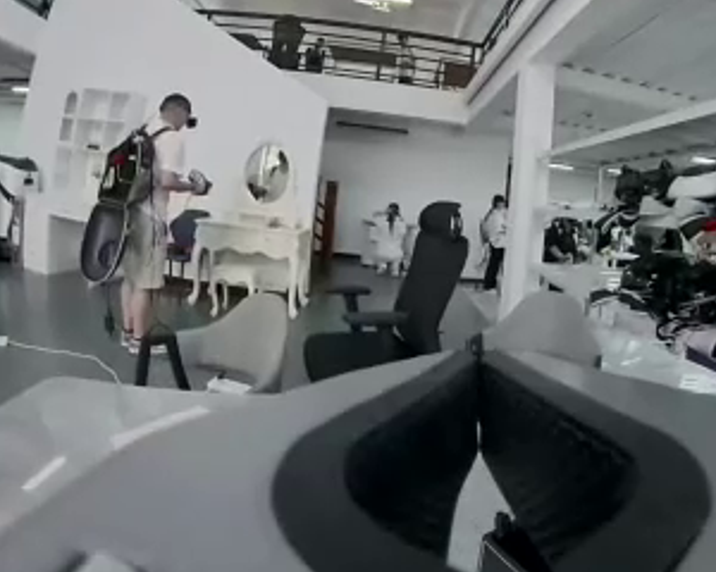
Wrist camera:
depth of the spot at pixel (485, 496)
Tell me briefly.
It's roughly 0.5 m from the lens.

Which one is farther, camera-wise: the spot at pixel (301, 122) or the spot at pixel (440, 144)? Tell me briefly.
The spot at pixel (440, 144) lies farther out.

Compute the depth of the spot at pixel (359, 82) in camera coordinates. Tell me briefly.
Looks like 4.6 m.

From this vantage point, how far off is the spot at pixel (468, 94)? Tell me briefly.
Roughly 4.3 m.

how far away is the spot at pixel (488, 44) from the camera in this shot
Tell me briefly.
About 4.3 m from the camera.

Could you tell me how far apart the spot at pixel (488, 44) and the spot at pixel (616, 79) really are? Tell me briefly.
2.4 m or so.

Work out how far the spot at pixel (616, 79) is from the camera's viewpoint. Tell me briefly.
About 2.6 m.

